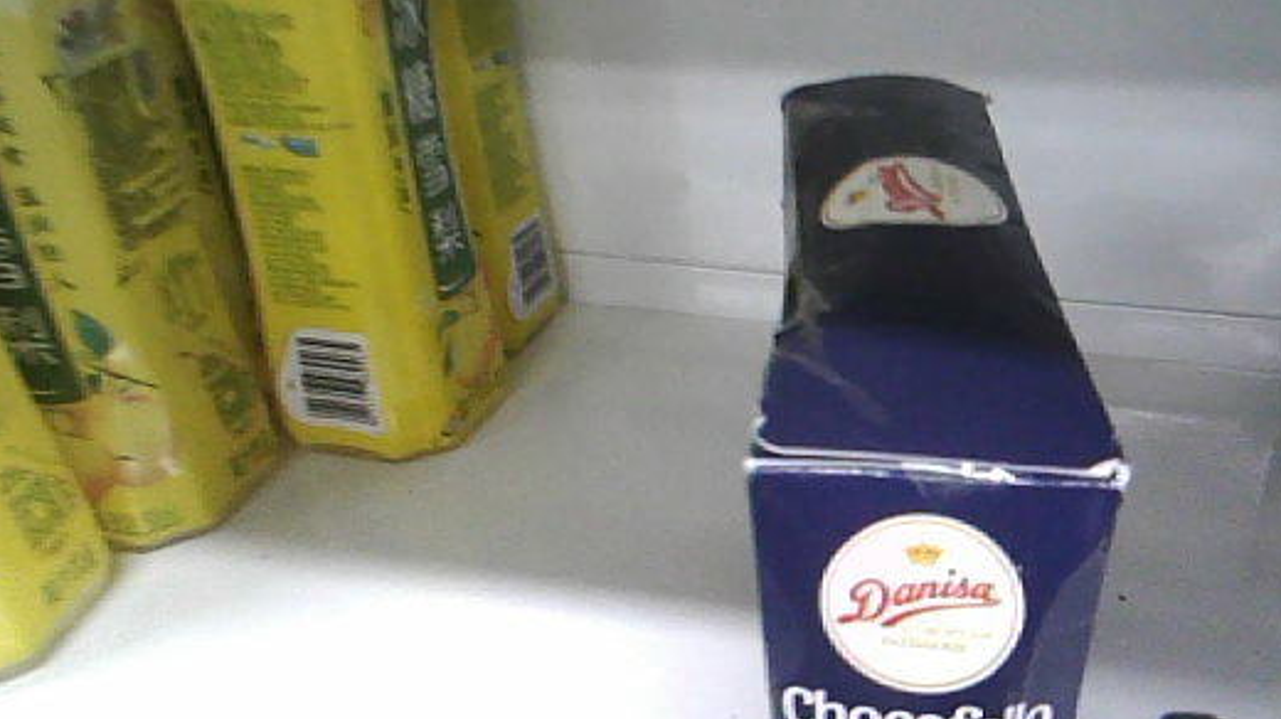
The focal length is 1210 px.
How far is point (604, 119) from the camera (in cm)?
41.7
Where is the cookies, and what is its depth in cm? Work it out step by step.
Location: (920, 700)
Opposite edges: (757, 566), (1097, 601)
Size in the image = sqrt((1097 - 757)**2 + (601 - 566)**2) = 342 px
Real size ~ 3.9 cm
Depth = focal length * real size / size in the image = 1210 * 3.9 / 342 = 13.8 cm
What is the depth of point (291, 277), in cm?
33.6
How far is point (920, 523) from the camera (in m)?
0.134
